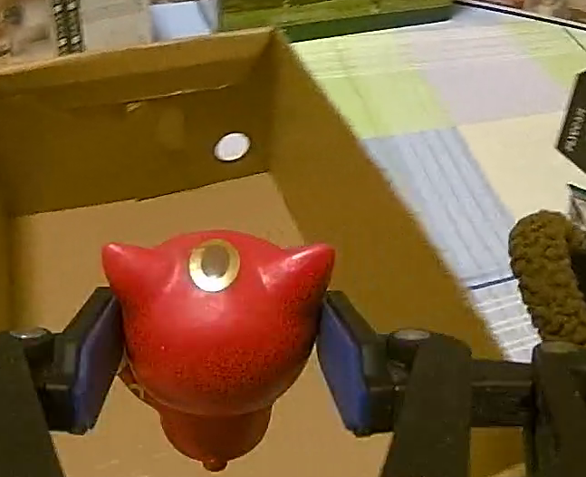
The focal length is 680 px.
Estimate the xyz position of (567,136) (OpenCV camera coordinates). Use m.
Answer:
(0.243, -0.082, 0.556)

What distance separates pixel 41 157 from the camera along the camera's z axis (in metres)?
0.443

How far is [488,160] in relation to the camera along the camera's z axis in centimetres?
55.8

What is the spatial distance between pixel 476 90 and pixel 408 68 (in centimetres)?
7.3

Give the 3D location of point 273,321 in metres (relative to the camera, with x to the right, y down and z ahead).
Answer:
(-0.004, 0.016, 0.130)

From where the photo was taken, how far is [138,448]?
0.356 meters

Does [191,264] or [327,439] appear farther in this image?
[327,439]

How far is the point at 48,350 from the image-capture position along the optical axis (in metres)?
0.104

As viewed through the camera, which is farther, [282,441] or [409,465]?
[282,441]

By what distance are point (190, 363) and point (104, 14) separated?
0.509m

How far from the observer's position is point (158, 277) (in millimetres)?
132

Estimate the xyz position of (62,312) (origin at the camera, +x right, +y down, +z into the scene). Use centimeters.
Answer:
(-14.7, 5.0, 41.7)

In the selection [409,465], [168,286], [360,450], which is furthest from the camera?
[360,450]

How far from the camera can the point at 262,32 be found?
434 millimetres

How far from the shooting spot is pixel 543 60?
2.245 feet

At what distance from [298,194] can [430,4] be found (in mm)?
359

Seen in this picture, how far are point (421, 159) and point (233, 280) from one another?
17.64 inches

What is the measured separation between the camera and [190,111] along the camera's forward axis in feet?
1.495

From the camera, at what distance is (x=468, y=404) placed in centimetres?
8.5

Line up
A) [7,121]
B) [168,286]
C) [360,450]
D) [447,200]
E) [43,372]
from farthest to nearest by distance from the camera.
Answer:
1. [447,200]
2. [7,121]
3. [360,450]
4. [168,286]
5. [43,372]

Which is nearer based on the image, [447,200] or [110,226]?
[110,226]

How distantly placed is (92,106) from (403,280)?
23.6 centimetres

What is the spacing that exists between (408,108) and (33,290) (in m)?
0.365
